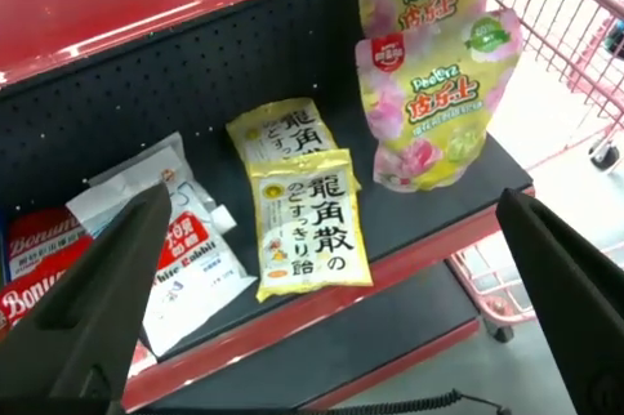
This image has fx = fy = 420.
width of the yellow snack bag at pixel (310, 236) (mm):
122
